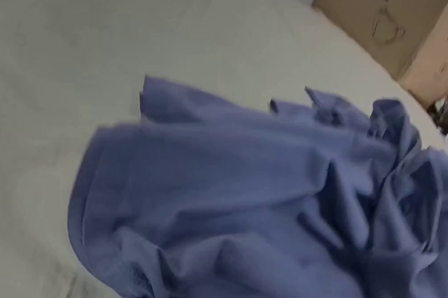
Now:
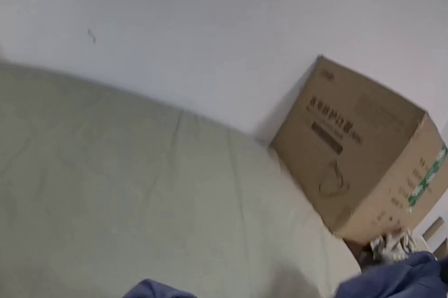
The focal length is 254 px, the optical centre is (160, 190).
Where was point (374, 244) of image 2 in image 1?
[439, 105]
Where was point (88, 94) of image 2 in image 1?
out of view
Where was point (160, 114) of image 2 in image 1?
out of view
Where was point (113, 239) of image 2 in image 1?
[143, 44]
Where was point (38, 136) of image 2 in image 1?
out of view
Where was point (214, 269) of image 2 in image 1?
[275, 72]
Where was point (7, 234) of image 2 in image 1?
[15, 60]
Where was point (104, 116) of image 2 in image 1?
out of view
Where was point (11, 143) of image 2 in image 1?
[20, 7]
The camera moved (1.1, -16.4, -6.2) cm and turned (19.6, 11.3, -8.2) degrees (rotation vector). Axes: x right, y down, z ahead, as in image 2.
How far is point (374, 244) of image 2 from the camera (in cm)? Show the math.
Same point in image 1: (439, 105)
Lens distortion: too large to triangulate
Estimated depth ≈ 72.5 cm
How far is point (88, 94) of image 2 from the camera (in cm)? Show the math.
Same point in image 1: out of view, so can't triangulate
Estimated depth ≈ 80.8 cm
